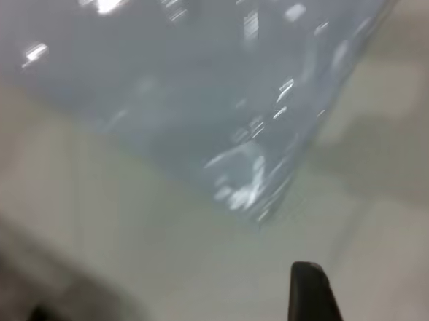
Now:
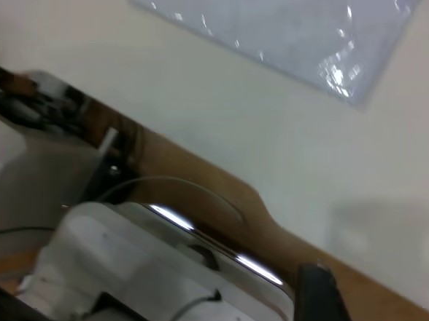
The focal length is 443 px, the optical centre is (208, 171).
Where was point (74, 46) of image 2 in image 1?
out of view
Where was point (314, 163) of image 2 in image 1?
[198, 294]
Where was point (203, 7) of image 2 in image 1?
[40, 66]
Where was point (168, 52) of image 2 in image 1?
[2, 127]
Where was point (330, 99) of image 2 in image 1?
[217, 216]
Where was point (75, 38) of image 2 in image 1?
out of view
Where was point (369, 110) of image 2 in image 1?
[267, 237]
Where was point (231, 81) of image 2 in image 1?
[89, 176]
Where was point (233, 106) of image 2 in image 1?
[94, 210]
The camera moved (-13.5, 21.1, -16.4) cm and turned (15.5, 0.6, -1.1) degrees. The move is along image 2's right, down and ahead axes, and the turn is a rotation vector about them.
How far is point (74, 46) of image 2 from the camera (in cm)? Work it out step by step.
Same point in image 1: out of view, so can't triangulate
Estimated depth ≈ 58.6 cm
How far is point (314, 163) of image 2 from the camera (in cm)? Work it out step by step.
Same point in image 1: (198, 294)
Lens distortion: small
With the camera's turn undone = (198, 294) rotated by (-15.5, -0.6, 1.1) degrees = (188, 437)
Disparity in y = 437 - 163 = 274 px
Pixels from centre = 437 - 171 = 266 px
Depth = (focal length * move down - pixels from centre * move ahead) / disparity = (443 * 21.1 - 266 * (-16.4)) / 274 = (9347.3 - (-4362.4)) / 274 = 13709.7 / 274 = 50.0 cm
